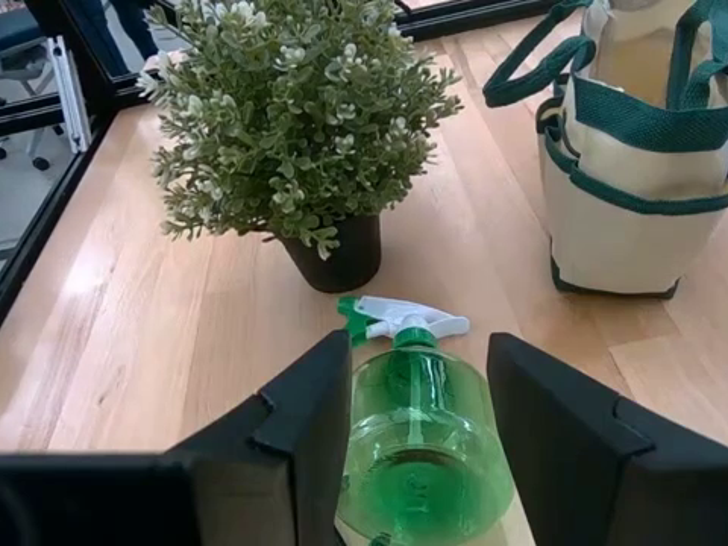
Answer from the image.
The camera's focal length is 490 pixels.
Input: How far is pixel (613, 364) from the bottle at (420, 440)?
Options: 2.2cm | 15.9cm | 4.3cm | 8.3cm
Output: 15.9cm
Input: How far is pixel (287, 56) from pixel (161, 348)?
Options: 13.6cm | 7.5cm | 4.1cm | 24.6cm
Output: 24.6cm
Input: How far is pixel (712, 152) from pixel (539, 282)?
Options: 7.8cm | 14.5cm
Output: 14.5cm
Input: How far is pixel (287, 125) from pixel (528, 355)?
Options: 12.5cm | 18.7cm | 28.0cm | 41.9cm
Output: 18.7cm
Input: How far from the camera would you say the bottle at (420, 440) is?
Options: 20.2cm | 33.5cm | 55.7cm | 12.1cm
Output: 20.2cm
